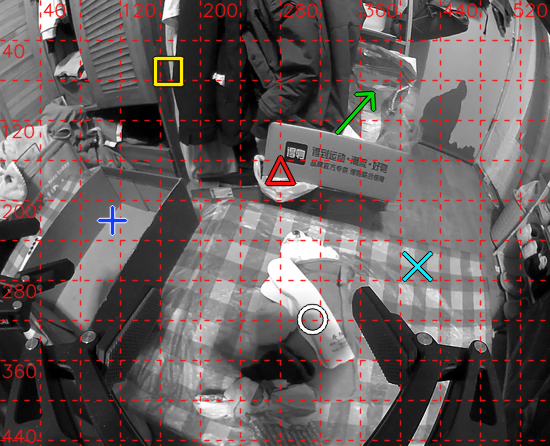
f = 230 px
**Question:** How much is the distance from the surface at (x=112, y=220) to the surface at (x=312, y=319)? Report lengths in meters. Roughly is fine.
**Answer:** 0.44

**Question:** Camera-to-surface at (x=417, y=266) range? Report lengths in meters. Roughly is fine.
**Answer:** 0.36

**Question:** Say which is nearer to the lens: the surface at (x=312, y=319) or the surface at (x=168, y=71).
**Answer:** surface at (x=312, y=319)

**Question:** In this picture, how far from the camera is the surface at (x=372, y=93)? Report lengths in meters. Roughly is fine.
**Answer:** 0.44

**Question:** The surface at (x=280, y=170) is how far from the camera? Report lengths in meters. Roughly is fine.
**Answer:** 0.55

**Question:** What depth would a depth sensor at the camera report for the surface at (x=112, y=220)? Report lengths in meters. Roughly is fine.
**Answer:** 0.41

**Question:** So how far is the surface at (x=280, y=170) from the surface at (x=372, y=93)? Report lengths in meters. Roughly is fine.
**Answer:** 0.30

